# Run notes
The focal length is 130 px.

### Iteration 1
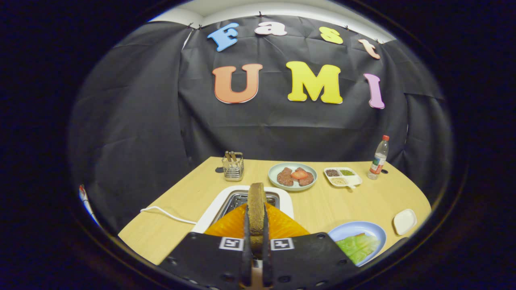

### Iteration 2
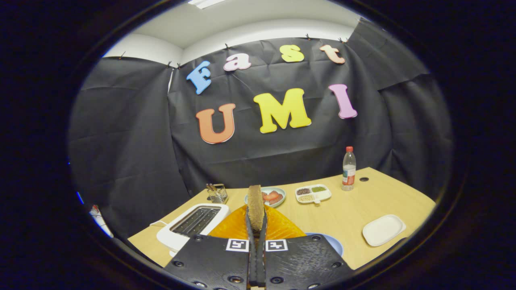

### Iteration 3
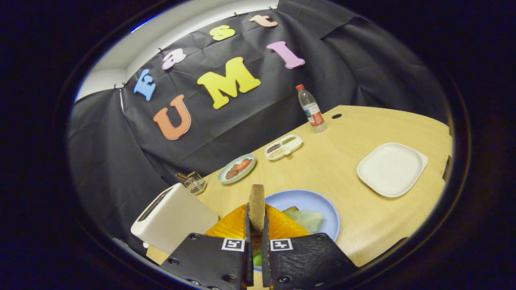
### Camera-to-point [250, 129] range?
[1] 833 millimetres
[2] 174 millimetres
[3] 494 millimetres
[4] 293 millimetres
1

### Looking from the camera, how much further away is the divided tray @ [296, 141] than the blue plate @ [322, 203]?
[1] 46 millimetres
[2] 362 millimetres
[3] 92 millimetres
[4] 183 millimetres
2

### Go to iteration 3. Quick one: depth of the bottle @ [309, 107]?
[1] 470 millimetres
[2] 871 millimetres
1

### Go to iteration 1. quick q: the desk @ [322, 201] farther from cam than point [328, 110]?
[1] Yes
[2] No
2

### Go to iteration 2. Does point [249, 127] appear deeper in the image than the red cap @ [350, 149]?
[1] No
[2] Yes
2

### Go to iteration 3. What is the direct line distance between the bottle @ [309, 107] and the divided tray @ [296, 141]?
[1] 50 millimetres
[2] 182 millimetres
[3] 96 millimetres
2

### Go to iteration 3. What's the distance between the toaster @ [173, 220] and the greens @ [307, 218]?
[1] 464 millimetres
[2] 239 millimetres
2

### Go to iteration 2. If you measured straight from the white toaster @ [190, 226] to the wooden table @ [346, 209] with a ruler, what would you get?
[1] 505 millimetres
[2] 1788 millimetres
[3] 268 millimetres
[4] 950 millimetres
1

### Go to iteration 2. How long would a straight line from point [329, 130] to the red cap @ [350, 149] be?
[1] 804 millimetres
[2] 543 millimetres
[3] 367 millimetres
3

